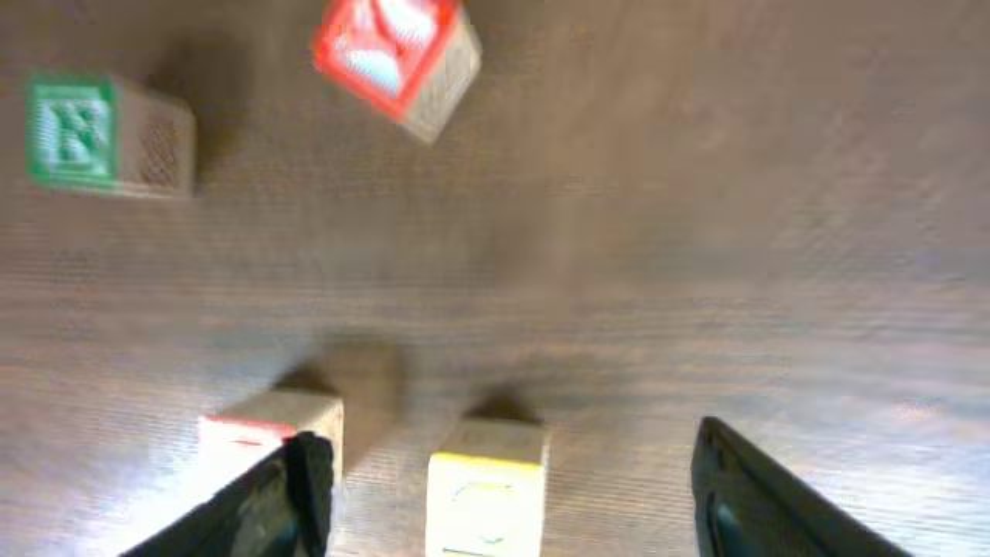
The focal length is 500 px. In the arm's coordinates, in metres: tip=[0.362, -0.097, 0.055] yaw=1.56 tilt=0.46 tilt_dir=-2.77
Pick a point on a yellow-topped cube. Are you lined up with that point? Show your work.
Yellow-topped cube: at (489, 461)
Going straight down, the gripper lands at: (528, 381)
Offset right in the picture ≈ -0.007 m
Offset up in the picture ≈ -0.015 m
Picture right, in the arm's axes = (cos(yaw), sin(yaw)) = (cos(1.56), sin(1.56)) = (0.011, 1.000)
Picture up, in the arm's axes = (-sin(yaw), cos(yaw)) = (-1.000, 0.011)
Move = offset right × picture right + offset up × picture up = -0.007 × (0.011, 1.000) + (-0.015) × (-1.000, 0.011) = (0.015, -0.007) m
Goal = tip + move = (0.362, -0.097) + (0.015, -0.007) = (0.377, -0.104) m
Distance to move = √(0.015² + (-0.007)²) = 0.017 m
Lined up (within 0.02 m)? 0.017 < 0.02, so yes
